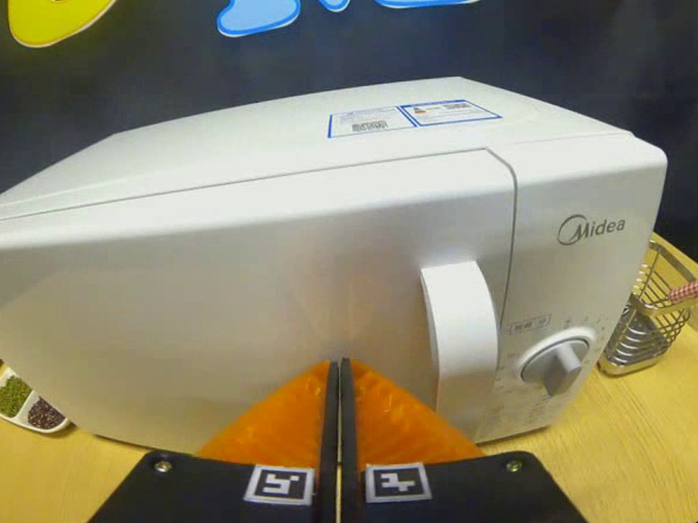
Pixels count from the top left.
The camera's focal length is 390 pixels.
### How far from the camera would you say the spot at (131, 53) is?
Approximately 0.401 m

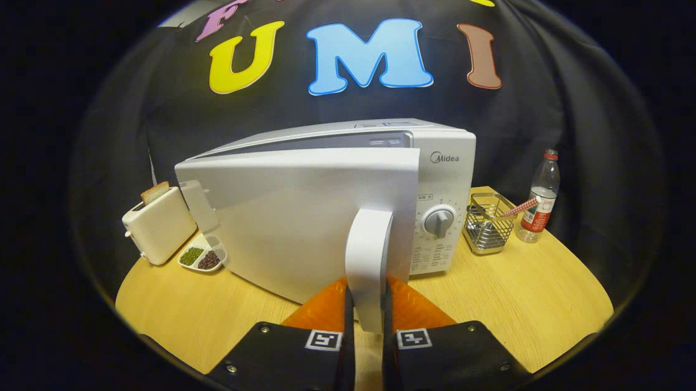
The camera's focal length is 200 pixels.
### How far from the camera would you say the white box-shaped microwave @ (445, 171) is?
Approximately 0.193 m

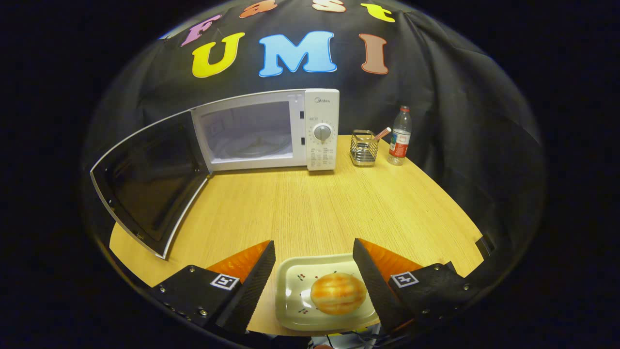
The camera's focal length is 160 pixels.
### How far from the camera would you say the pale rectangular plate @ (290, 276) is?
Approximately 0.198 m

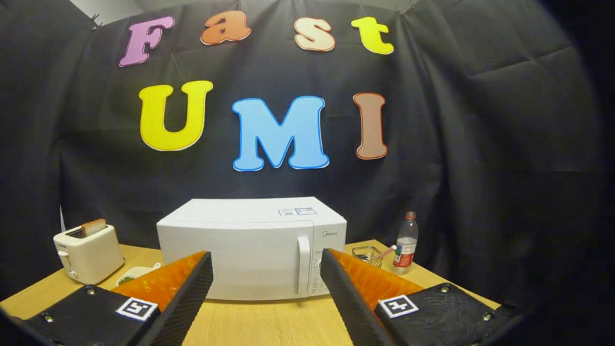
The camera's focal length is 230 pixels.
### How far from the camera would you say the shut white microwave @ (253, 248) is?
Approximately 0.434 m

